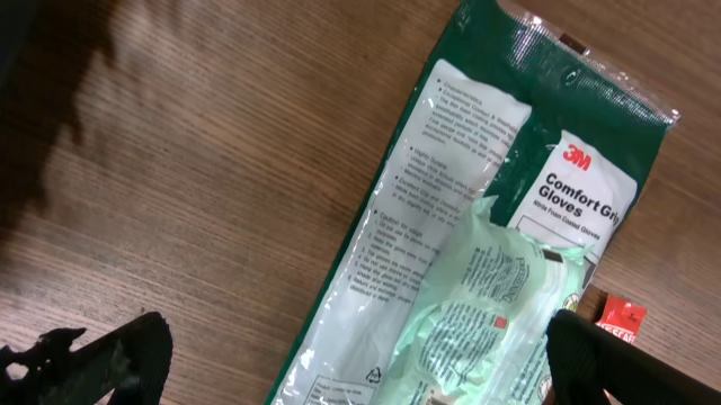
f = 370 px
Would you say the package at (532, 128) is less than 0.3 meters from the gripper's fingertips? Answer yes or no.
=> yes
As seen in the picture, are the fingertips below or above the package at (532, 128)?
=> below
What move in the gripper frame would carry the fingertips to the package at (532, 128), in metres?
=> 0.085 to the right, 0.026 up and 0.107 forward
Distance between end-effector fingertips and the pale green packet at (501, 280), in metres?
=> 0.081
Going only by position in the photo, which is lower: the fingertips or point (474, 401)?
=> point (474, 401)
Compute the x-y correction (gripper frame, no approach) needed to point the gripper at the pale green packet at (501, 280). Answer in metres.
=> 0.058 to the right and 0.023 down
